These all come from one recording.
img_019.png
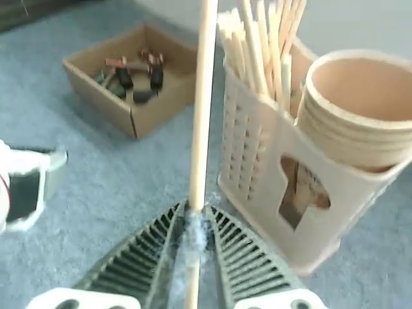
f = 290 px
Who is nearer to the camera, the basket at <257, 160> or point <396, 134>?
Point <396, 134>, I think.
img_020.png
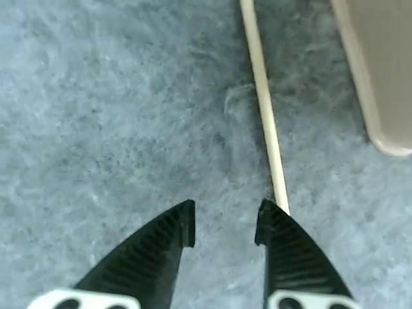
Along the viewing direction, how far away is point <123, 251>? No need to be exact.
93 millimeters or so.
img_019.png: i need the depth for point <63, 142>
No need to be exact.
Its depth is about 377 millimeters.
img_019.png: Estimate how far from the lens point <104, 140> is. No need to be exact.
Point <104, 140> sits about 381 millimeters away.
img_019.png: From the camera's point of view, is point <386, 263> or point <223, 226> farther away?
My answer is point <386, 263>.
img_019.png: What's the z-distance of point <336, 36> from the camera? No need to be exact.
Somewhere near 408 millimeters.
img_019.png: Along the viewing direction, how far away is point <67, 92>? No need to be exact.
Approximately 439 millimeters.
